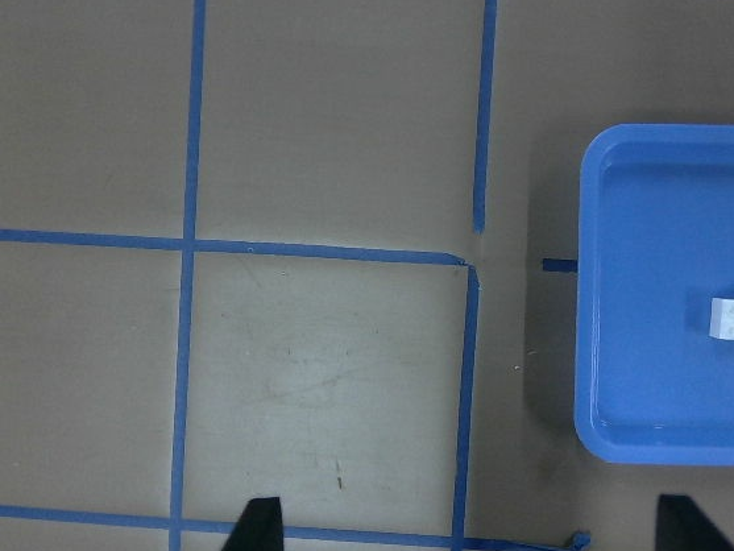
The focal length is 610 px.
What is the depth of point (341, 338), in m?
0.518
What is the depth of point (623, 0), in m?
0.502
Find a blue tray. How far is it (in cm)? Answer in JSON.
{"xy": [699, 214], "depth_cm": 50.5}
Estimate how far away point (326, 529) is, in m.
0.524
